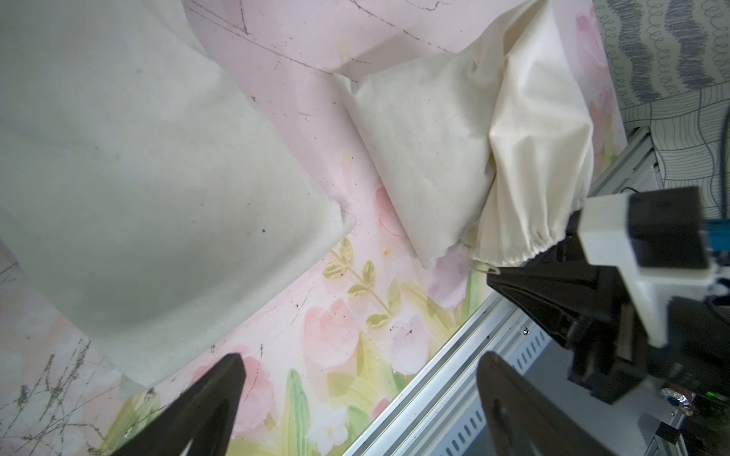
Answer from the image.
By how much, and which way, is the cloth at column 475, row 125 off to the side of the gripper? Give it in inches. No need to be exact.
For the cloth at column 475, row 125: 3 inches to the right.
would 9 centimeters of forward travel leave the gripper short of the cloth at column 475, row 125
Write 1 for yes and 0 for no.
1
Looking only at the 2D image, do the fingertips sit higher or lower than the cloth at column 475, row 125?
The fingertips are lower in the 2D image.
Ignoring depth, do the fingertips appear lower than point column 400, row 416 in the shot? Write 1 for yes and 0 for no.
0.
